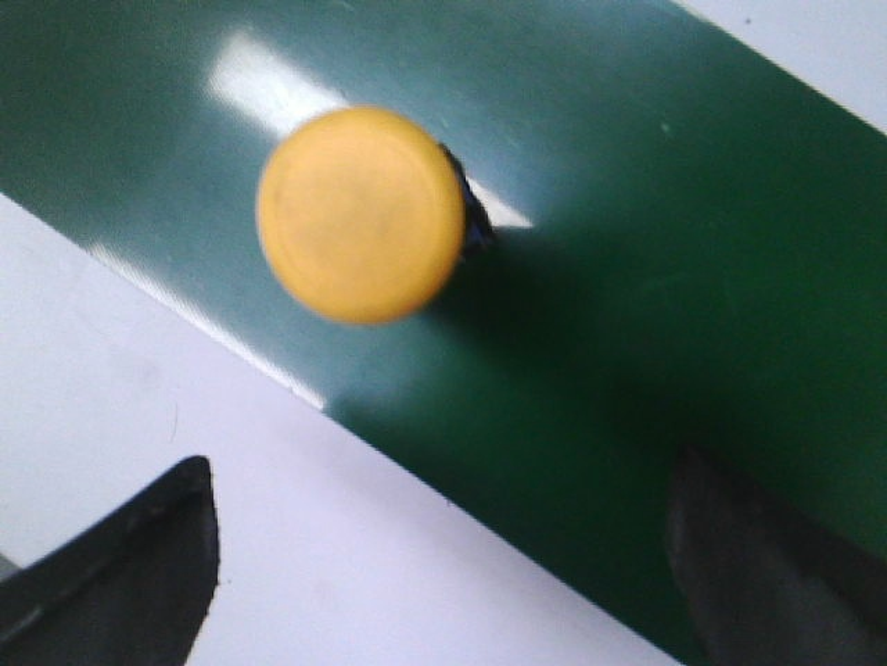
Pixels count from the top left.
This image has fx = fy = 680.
For the fingers to line up with the yellow button seen at [362, 207], the hand should shift 1.3 centimetres left.
In image space, the end effector points at the yellow button seen at [362, 207] after moving up.
